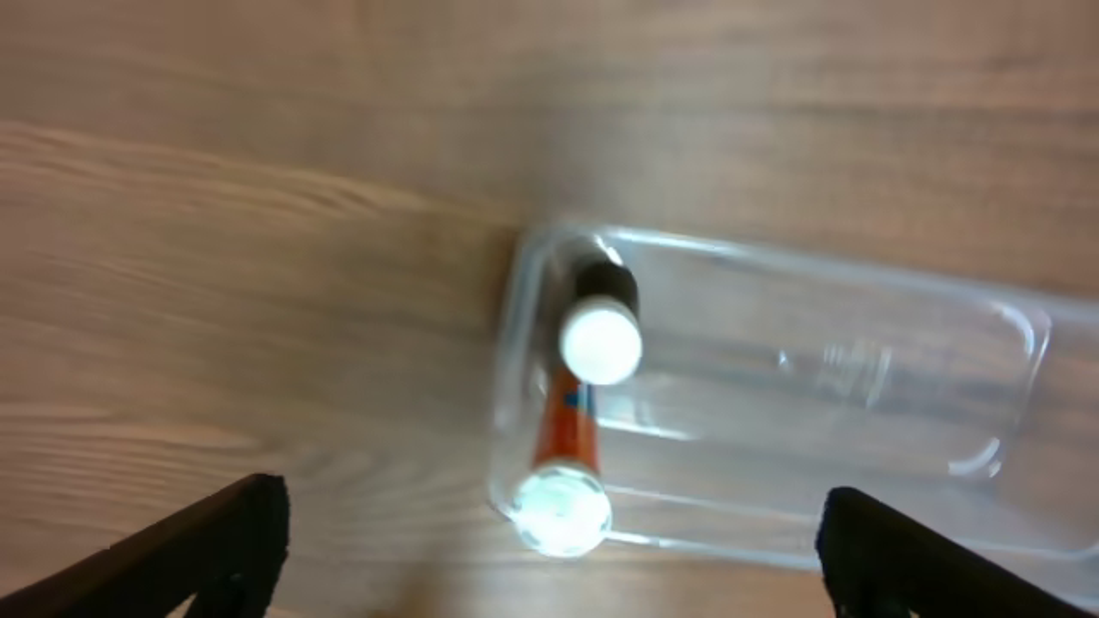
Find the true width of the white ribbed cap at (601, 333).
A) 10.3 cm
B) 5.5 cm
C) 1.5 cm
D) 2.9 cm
D)
